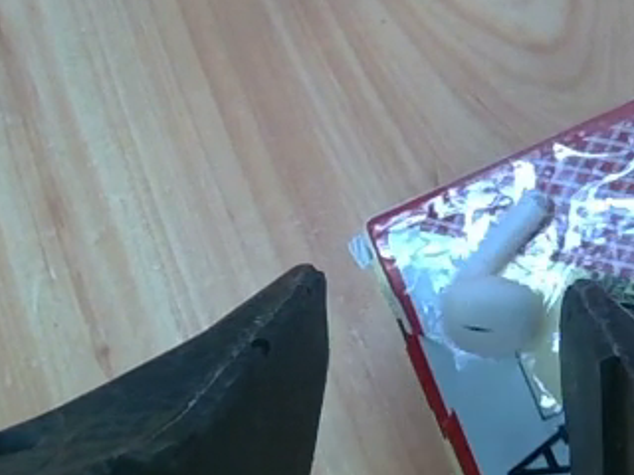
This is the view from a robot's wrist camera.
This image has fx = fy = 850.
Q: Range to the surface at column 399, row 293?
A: 16.6cm.
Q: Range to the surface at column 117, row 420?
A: 9.0cm.
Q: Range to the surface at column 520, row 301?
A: 15.7cm.
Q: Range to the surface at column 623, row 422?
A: 8.5cm.
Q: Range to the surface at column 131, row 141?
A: 21.8cm.
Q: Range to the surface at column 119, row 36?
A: 22.2cm.
